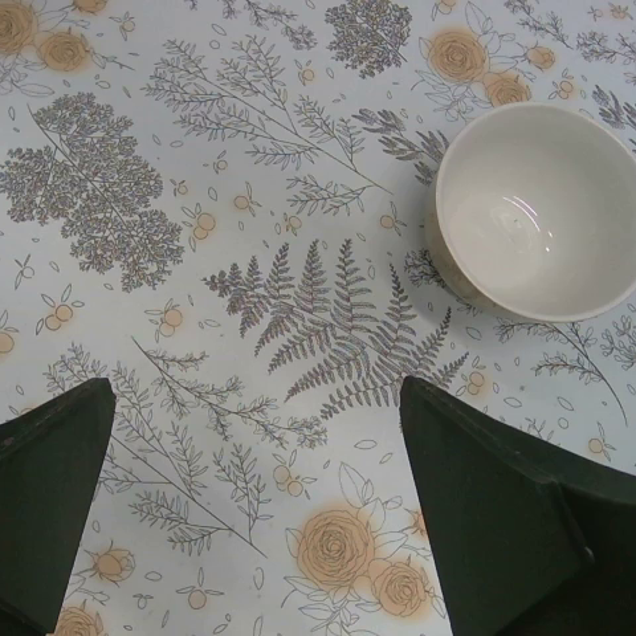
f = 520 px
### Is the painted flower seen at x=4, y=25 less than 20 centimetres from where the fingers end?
nope

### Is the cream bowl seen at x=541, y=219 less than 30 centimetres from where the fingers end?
yep

